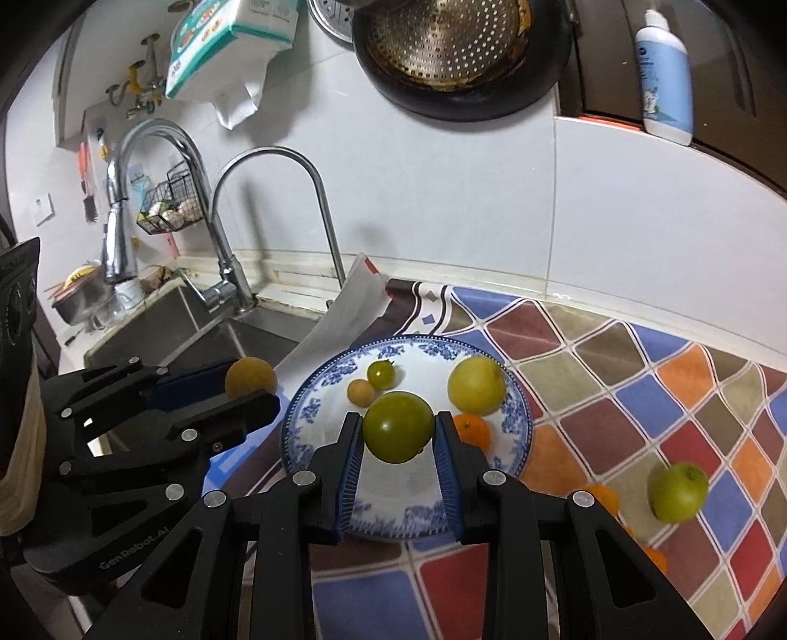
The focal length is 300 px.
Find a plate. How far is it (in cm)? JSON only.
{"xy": [314, 424], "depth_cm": 26.4}
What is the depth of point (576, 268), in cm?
28.8
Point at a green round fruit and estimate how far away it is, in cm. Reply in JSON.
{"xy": [398, 426], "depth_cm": 10.8}
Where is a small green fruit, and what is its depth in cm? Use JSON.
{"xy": [380, 374], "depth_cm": 28.7}
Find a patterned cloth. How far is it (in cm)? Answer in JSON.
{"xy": [639, 394], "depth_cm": 23.7}
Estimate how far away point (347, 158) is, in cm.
34.4
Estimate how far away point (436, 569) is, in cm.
15.9
